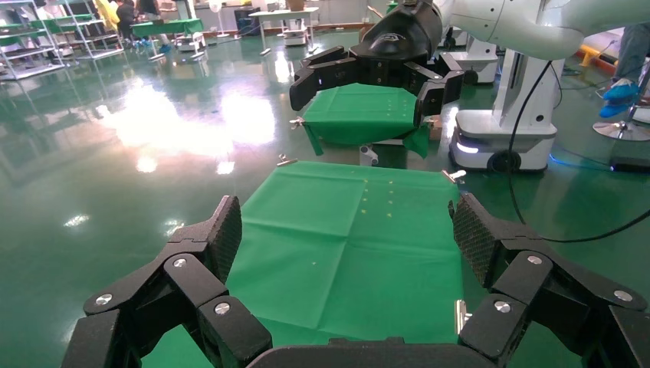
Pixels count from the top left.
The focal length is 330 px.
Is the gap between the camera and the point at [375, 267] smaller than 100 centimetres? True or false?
True
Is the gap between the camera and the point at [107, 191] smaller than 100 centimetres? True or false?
False
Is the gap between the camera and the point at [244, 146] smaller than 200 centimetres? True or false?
False
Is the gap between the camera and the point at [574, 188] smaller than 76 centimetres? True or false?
False
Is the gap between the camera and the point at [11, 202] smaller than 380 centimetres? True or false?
True
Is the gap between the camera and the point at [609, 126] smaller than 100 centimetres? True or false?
False
